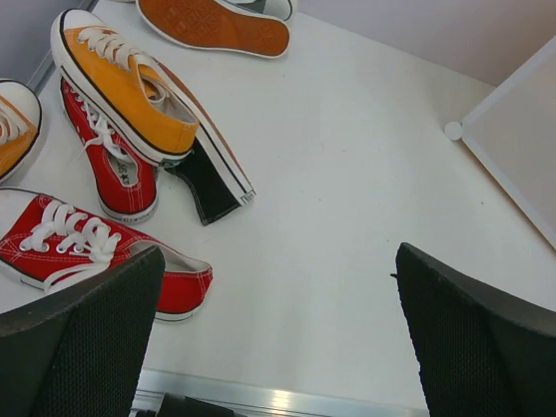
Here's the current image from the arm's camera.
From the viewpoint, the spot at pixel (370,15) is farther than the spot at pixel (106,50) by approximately 330 mm.
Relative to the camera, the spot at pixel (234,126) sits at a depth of 590 mm.
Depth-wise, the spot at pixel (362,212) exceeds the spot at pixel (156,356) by 177 mm.
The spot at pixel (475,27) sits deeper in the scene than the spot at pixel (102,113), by 322 mm.
